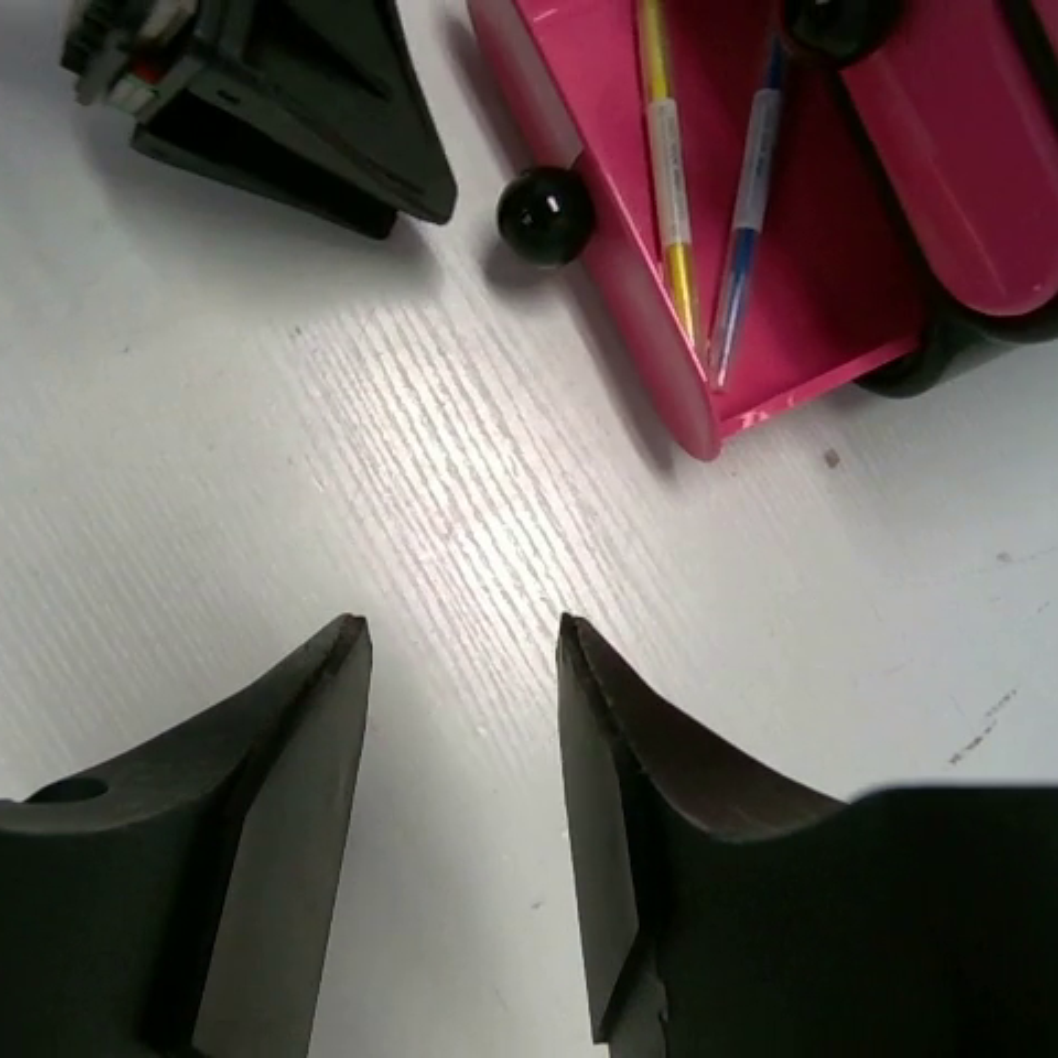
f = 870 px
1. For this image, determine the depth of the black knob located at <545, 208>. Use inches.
approximately 9.8 inches
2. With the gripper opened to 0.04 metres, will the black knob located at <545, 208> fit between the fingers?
yes
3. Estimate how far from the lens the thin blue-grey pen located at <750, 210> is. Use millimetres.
approximately 279 millimetres
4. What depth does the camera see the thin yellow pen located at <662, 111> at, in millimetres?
approximately 279 millimetres
